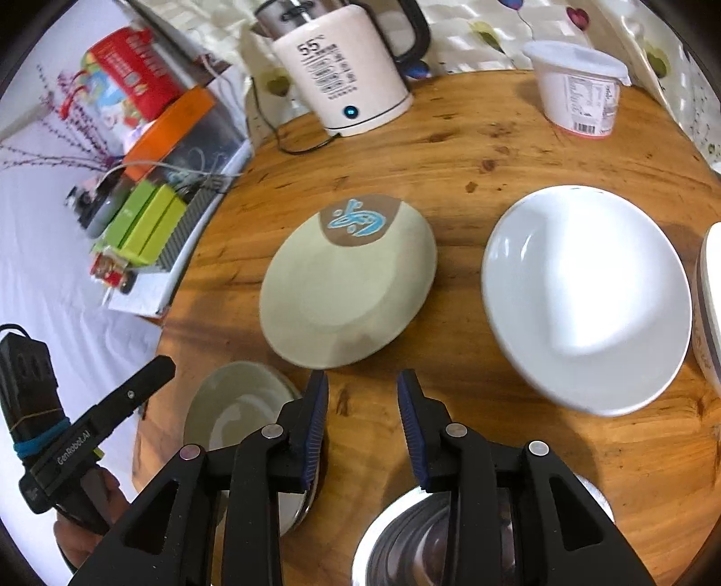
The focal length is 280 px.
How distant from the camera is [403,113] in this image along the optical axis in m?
0.312

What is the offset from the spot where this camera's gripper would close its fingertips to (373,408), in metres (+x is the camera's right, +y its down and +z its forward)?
(0.007, 0.029, 0.040)

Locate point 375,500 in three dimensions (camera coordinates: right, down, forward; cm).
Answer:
(0.9, 12.0, 14.1)

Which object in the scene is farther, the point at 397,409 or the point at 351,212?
the point at 351,212

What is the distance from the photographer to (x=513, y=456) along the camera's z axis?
6.7 centimetres

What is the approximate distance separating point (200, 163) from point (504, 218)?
647mm

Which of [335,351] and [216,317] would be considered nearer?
[335,351]

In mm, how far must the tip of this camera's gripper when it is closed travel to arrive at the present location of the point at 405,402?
35

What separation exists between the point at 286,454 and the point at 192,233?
52.6 centimetres

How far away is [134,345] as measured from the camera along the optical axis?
870mm

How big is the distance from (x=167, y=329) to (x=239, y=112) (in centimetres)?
55.0

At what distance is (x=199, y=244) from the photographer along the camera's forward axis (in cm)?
39.8

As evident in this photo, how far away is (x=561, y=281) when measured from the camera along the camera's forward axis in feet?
0.390

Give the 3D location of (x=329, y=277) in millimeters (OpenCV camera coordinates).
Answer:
(-25, -23, 223)

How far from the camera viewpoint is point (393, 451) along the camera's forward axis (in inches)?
5.96

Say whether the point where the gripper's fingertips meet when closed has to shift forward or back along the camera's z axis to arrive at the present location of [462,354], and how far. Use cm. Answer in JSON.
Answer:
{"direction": "forward", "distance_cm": 3.0}

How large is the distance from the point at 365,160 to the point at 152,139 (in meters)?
0.474

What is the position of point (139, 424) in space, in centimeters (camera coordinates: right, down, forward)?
(-33.6, 18.1, 29.3)

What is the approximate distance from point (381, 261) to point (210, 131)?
61.1 cm

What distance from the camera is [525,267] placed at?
0.116 m

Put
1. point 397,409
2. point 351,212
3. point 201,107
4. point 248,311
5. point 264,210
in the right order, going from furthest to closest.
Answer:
1. point 201,107
2. point 264,210
3. point 248,311
4. point 351,212
5. point 397,409

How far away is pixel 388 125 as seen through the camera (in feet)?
1.019

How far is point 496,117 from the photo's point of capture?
0.776ft

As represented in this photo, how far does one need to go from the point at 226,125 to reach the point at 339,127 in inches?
16.43

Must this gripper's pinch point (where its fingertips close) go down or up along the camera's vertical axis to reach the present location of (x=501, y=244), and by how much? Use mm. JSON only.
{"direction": "up", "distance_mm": 65}

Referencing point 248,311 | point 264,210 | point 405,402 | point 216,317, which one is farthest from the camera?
point 264,210

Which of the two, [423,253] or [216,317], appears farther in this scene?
[216,317]
